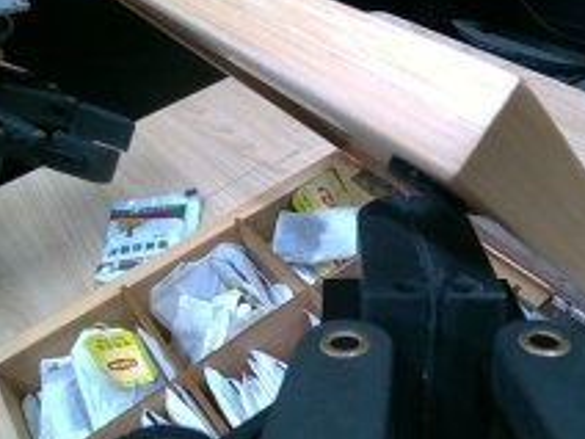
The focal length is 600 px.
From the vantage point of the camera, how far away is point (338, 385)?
6.4 centimetres

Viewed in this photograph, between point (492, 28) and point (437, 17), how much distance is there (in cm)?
22.2

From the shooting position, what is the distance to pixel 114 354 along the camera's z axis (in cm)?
29.7

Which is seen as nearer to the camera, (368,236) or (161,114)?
(368,236)

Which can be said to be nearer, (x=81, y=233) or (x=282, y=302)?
(x=282, y=302)

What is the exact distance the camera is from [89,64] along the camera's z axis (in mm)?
984

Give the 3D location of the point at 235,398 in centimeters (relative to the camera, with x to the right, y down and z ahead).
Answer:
(-2.3, 7.6, 26.1)

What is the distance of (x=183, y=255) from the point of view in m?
0.327

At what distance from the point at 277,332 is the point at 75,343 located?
96 millimetres

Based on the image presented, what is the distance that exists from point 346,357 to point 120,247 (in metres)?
0.392

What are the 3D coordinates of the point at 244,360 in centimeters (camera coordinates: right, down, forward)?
(-2.1, 6.5, 28.2)

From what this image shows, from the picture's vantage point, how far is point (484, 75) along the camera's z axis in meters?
0.058

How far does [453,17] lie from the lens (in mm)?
1746

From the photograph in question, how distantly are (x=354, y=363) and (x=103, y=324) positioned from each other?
0.270 meters

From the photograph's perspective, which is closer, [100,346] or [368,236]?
[368,236]

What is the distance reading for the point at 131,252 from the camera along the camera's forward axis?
0.431 meters

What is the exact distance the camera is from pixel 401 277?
8.1 cm

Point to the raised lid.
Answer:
(354, 78)
